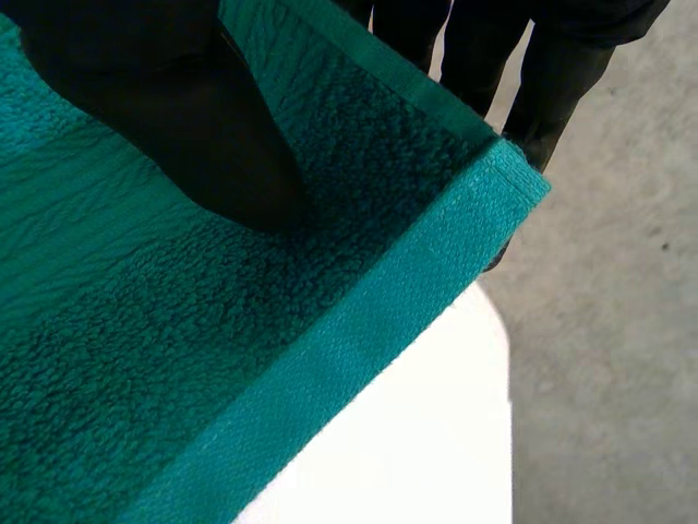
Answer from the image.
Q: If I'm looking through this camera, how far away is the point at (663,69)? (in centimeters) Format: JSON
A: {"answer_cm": 44.9}
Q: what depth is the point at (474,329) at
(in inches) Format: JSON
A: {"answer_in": 18.8}
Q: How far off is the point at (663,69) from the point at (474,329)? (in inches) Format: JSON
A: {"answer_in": 13.4}
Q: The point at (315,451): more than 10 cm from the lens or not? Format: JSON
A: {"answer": true}
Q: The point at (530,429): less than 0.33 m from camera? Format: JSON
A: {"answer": false}
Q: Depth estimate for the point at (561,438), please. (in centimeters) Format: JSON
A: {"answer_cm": 62.8}
